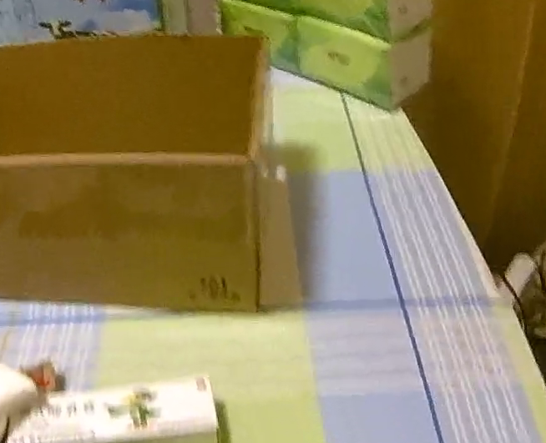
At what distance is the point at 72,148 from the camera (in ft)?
2.011

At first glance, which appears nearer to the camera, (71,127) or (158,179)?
(158,179)

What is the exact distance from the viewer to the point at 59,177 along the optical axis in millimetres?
376

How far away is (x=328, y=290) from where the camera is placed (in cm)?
47.4

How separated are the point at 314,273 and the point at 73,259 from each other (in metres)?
0.185

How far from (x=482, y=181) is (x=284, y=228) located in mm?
572

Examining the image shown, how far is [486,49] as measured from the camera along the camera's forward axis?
847 mm

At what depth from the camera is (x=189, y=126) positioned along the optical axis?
1.946 ft

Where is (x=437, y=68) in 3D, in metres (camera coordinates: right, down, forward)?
(0.240, -0.218, 0.853)

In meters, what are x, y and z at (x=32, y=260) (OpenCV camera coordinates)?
(-0.171, 0.026, 0.424)

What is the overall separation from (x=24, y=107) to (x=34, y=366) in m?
0.300

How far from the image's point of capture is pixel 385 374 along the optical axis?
1.353 feet

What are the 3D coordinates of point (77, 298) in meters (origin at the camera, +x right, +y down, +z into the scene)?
(-0.146, 0.057, 0.450)

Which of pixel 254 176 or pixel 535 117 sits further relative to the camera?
pixel 535 117

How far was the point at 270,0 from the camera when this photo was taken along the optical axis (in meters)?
0.725

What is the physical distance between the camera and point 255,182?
382mm

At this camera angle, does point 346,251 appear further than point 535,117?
No

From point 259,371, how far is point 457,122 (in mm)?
634

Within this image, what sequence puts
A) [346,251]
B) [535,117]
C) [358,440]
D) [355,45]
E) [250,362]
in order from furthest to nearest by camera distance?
1. [535,117]
2. [355,45]
3. [346,251]
4. [250,362]
5. [358,440]

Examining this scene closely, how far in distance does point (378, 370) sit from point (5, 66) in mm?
435

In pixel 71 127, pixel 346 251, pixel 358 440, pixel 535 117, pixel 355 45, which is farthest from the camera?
pixel 535 117

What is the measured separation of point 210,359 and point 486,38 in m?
0.655

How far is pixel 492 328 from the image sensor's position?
0.448 m
